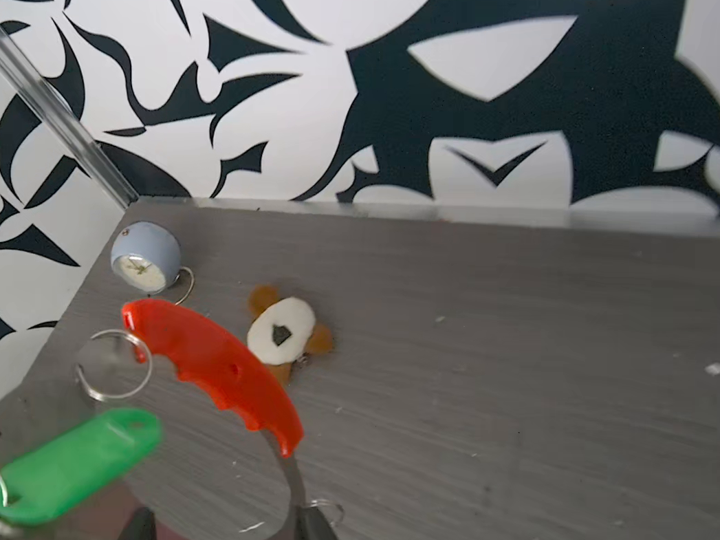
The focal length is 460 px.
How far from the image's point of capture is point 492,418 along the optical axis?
1.350ft

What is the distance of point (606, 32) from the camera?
391mm

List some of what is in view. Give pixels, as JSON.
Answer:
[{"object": "red-orange bar", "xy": [216, 375]}]

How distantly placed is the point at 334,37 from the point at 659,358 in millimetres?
352

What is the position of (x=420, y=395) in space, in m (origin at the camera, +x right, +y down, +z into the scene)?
(0.044, 0.102, 0.432)

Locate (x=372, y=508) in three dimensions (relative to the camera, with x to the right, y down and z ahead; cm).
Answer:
(0.4, 18.0, 39.1)

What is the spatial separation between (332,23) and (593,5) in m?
0.192

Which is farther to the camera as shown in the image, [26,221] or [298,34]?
[26,221]

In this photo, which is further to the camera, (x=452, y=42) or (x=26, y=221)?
(x=26, y=221)

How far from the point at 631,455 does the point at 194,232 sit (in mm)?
516

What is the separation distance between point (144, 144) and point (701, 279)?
637 mm

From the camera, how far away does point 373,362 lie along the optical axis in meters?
0.461

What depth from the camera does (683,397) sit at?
39.6 centimetres

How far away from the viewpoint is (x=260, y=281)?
0.552 metres

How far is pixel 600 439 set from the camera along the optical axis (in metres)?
0.390

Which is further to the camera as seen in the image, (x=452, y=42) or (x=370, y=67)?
(x=370, y=67)

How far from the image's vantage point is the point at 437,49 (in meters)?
0.428

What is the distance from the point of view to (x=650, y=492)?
1.205ft
